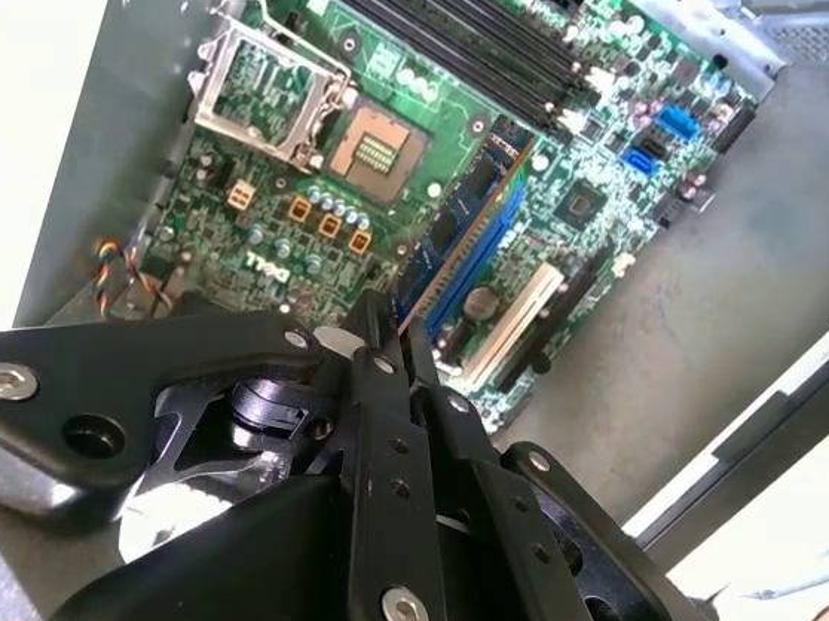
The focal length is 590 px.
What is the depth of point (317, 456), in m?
0.115
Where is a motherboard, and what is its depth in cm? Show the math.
Position in the image: (343, 147)
Endpoints: (203, 67), (641, 248)
Size in pixels = sqrt((641 - 203)^2 + (248 - 67)^2) = 474 px
Actual size ≈ 25.0 cm
Depth = focal length * actual size / size in pixels = 590 * 25.0 / 474 = 31.1 cm
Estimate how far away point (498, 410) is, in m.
0.381
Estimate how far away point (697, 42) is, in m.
0.290
